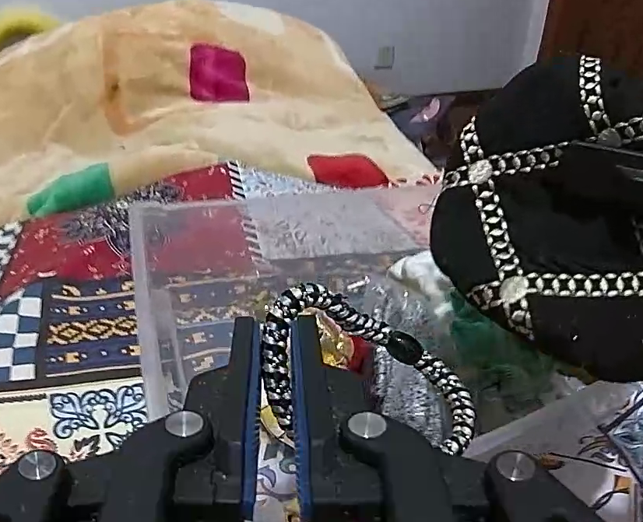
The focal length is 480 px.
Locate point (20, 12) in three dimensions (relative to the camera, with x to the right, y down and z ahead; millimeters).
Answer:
(-836, -683, 1008)

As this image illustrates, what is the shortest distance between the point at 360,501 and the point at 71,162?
538mm

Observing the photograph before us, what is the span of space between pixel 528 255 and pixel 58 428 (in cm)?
21.7

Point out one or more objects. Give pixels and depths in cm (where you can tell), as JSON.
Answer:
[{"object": "patterned quilt", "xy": [6, 355], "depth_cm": 22.4}, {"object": "cap", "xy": [574, 222], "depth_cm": 12.9}, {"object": "clear plastic bin", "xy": [271, 246]}]

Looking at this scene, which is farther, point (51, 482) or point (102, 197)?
point (102, 197)

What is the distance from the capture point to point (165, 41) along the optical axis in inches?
22.60

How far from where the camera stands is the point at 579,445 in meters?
0.229

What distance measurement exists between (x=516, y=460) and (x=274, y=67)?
2.204ft

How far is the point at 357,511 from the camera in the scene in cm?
6.9

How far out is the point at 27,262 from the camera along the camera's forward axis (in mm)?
317

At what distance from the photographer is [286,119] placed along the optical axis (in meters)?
0.605

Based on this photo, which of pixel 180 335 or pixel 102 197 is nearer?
pixel 180 335

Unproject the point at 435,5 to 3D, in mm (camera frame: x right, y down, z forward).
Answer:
(474, -997, 1665)

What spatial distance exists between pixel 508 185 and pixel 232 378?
103 millimetres

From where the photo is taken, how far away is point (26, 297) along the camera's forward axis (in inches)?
10.37

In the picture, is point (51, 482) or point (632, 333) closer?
point (51, 482)

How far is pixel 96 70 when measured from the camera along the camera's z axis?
530 mm

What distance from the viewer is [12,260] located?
331mm
